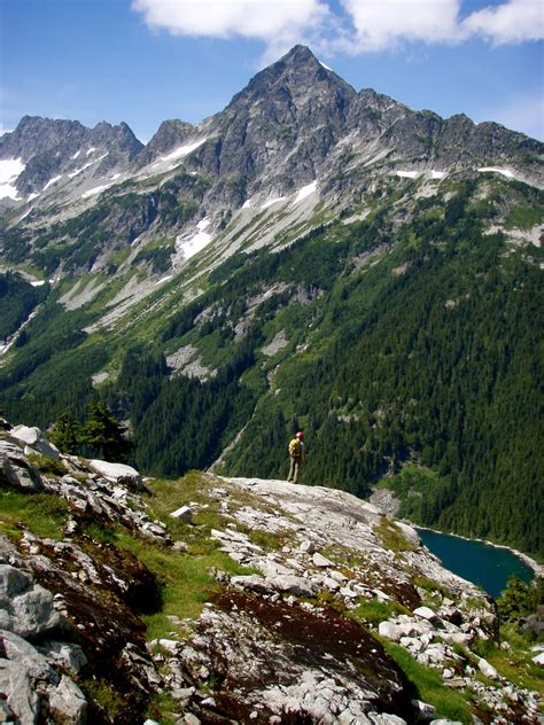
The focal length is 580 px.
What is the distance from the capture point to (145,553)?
20094mm

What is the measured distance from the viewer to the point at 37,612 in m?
11.6

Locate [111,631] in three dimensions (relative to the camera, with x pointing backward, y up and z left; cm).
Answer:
(-1337, -623, 371)

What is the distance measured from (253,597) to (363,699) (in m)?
5.49

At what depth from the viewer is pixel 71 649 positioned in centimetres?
1155

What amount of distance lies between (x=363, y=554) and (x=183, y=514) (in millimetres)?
10177

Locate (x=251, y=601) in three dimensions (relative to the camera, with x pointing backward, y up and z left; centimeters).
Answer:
(-1864, -773, 65)

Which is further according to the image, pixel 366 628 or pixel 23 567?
pixel 366 628

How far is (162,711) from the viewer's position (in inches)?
467

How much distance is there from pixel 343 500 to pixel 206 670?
31.5 meters

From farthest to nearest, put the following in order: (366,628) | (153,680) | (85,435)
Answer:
(85,435) → (366,628) → (153,680)

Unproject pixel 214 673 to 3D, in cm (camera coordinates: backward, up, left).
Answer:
(-1397, -754, 140)

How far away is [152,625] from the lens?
607 inches

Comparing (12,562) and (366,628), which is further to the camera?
(366,628)

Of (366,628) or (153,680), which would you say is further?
(366,628)

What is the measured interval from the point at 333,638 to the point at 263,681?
3903 mm

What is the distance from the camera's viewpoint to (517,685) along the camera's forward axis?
2128 centimetres

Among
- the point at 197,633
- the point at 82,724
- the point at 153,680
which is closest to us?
the point at 82,724

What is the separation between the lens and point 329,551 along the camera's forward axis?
1135 inches

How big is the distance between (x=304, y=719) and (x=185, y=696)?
2.83 metres

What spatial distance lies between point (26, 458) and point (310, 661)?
1246cm

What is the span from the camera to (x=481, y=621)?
27328mm

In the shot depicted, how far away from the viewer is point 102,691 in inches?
443
